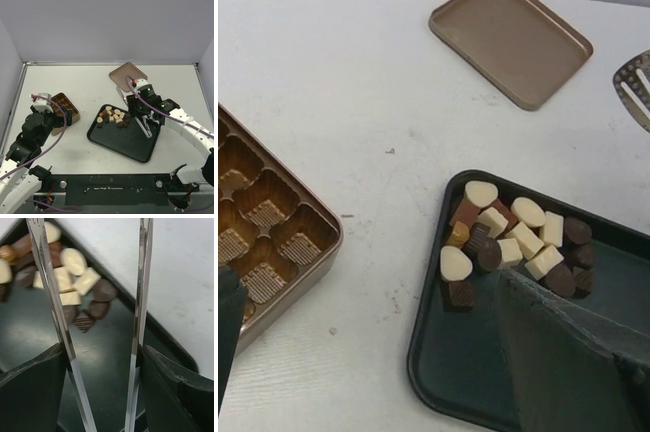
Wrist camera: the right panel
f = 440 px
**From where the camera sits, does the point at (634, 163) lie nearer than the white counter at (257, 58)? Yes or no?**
no

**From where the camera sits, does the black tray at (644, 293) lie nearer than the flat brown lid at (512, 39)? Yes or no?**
yes

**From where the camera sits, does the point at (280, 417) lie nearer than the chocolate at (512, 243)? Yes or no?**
yes

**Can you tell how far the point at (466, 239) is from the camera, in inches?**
16.6

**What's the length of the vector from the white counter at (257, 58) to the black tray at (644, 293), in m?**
0.487

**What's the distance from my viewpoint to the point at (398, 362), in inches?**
14.7

